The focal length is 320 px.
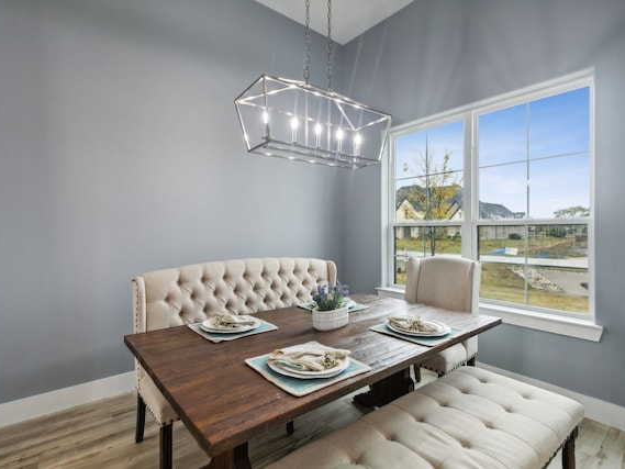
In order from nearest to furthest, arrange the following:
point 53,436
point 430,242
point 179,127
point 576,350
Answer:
1. point 53,436
2. point 576,350
3. point 179,127
4. point 430,242

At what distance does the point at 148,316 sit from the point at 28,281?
0.97 metres

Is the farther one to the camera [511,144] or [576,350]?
[511,144]

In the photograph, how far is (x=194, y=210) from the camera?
2708mm

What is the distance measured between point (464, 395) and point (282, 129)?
2742 millimetres

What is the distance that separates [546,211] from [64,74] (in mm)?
3538

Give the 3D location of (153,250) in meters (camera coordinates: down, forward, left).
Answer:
(0.13, 2.49, 1.25)

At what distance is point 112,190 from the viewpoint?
7.63ft

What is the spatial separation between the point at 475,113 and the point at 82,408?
375 cm

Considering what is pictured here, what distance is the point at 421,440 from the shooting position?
1126 mm

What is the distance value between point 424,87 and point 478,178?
1.00m

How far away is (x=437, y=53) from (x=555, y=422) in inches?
114

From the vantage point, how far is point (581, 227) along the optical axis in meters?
2.27

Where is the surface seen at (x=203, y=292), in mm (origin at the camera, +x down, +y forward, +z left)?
(376, 2066, 704)

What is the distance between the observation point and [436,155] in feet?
10.2

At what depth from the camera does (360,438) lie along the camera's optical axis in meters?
1.14

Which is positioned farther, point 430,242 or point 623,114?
point 430,242

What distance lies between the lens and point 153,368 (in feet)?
3.80

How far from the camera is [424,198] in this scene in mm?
3220

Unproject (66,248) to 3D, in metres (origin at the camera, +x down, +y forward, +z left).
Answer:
(0.10, 2.14, 1.67)

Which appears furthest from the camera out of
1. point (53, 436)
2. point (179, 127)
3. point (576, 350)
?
point (179, 127)

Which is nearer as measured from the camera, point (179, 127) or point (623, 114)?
point (623, 114)

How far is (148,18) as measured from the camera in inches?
97.6
